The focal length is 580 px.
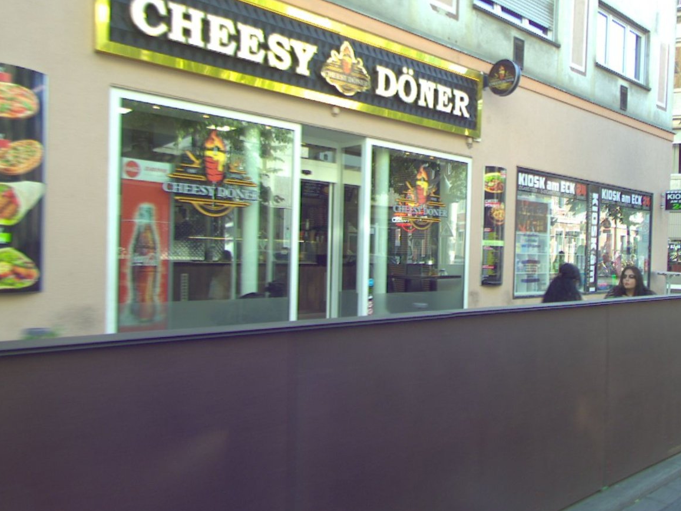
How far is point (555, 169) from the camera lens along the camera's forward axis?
11.1 metres

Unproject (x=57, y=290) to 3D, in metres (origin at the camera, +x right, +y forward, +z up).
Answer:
(-2.71, 5.68, -0.33)

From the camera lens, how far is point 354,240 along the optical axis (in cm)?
1241

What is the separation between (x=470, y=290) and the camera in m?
9.63

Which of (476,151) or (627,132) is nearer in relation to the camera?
(476,151)

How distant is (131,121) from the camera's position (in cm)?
1049

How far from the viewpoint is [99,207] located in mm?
5908

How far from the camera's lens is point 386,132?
8.32m

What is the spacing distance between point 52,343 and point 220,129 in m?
2.74

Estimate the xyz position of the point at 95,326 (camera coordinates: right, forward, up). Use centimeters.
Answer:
(-244, 589, -68)

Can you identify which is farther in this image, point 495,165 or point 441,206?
point 495,165

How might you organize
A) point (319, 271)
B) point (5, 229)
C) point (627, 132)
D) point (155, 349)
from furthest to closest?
point (627, 132) → point (319, 271) → point (155, 349) → point (5, 229)

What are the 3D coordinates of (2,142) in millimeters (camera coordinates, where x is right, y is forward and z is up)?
(-2966, 5251, 950)

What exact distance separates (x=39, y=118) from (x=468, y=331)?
22.2ft

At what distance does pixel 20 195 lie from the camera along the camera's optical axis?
536cm

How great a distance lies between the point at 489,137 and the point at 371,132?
2.66 metres

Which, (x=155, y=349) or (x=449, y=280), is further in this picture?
(x=449, y=280)

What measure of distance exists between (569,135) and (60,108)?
30.3 feet

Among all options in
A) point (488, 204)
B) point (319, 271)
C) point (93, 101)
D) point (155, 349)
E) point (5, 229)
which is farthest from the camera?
point (319, 271)

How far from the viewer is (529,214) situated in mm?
10716

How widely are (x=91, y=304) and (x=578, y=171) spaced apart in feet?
31.3

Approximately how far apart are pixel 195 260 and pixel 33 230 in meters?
3.82

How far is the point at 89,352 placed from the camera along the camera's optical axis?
5869 mm
